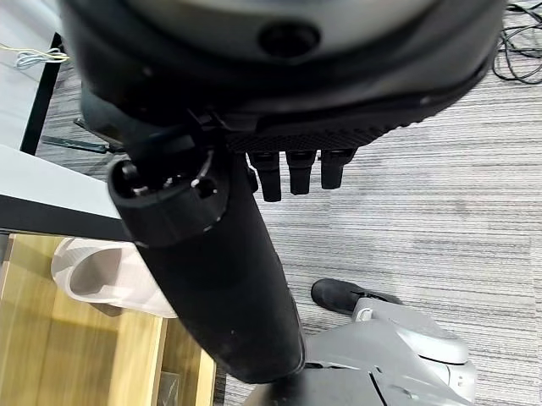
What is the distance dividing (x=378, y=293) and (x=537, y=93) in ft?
1.831

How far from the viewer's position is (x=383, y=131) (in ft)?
0.200

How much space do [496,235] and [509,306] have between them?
140mm

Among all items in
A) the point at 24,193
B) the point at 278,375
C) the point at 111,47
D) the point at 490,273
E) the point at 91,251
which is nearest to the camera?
the point at 111,47

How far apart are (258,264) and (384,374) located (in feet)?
0.362

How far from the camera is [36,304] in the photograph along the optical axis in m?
0.412

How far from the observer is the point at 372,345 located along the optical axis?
0.180 metres

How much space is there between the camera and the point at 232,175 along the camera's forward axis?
0.061 m

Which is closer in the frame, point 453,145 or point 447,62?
point 447,62

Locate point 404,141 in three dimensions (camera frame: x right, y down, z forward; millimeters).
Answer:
(321, -168, 614)

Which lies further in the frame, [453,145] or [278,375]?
[453,145]

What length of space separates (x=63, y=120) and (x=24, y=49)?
0.876 ft

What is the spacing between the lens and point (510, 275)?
50.9 cm

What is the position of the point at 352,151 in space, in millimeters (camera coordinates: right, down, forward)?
(34, -25, 105)

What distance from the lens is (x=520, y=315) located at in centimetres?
49.2

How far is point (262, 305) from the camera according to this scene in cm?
7.6

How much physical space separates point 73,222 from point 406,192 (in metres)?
0.611

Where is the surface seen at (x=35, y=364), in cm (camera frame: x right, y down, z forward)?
(-37.6, 24.4, 40.5)

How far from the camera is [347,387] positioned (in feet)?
0.364

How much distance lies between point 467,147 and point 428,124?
3.83 inches

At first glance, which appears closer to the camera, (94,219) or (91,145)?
(94,219)

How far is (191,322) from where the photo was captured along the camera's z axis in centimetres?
7.5

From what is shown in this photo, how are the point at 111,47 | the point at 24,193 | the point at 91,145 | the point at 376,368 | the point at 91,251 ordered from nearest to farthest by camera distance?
the point at 111,47 → the point at 376,368 → the point at 24,193 → the point at 91,251 → the point at 91,145
